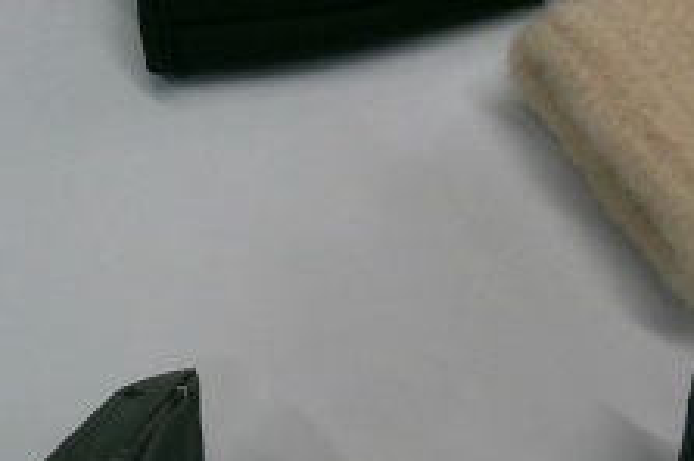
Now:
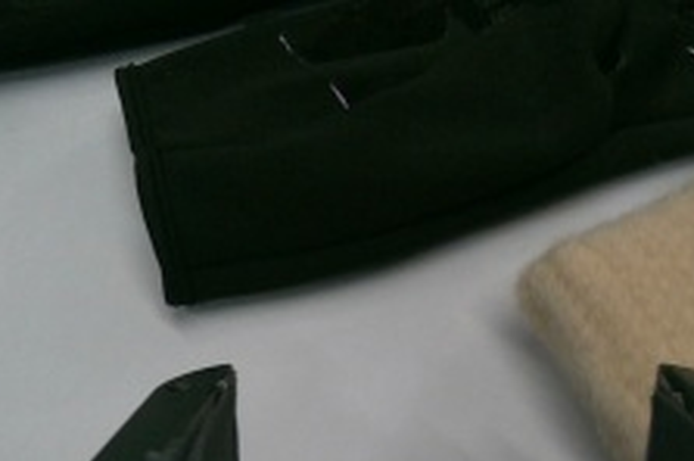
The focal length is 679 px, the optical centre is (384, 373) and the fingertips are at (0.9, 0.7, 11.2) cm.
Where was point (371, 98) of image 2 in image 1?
out of view
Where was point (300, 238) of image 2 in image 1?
[293, 6]
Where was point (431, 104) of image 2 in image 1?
out of view
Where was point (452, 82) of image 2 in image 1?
out of view
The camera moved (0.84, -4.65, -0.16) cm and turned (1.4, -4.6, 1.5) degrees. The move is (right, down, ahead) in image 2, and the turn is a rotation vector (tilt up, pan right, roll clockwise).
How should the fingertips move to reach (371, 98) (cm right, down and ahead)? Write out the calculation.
Match in image 1: out of view, so can't triangulate
Depth ≈ 16.5 cm
Right of the camera = (x − centre x) × depth ÷ focal length = (371 − 384) × 16.5 ÷ 679 = -0.3 cm
Down from the camera = (y − centre y) × depth ÷ focal length = (98 − 373) × 16.5 ÷ 679 = -6.7 cm
From the fingertips = (right, down, depth) − fingertips = (-0.3, -6.7, 16.5) − (0.9, 0.7, 11.2) = (-1.2, -7.4, 5.3) cm
Between the fingers? no
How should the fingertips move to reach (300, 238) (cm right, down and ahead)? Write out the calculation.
Match in image 1: (293, 6)
Lens distortion: small
With the camera's turn undone = (293, 6) rotated by (-1.4, 4.6, -1.5) degrees = (340, 32)
Parallax in y = 32 − 238 = -206 px
Pixels from centre = 32 − 373 = -341 px
Depth = (focal length × move down − pixels from centre × move ahead) ÷ parallax = (679 × (-4.65) − (-341) × (-0.16)) ÷ (-206) = (-3157.35 − 54.56) ÷ (-206) = -3211.91 ÷ (-206) = 15.6 cm
Right of the camera = (x − centre x) × depth ÷ focal length = (300 − 384) × 15.6 ÷ 679 = -1.9 cm
Down from the camera = (y − centre y) × depth ÷ focal length = (238 − 373) × 15.6 ÷ 679 = -3.1 cm
From the fingertips = (right, down, depth) − fingertips = (-1.9, -3.1, 15.6) − (0.9, 0.7, 11.2) = (-2.8, -3.8, 4.4) cm
Between the fingers? no
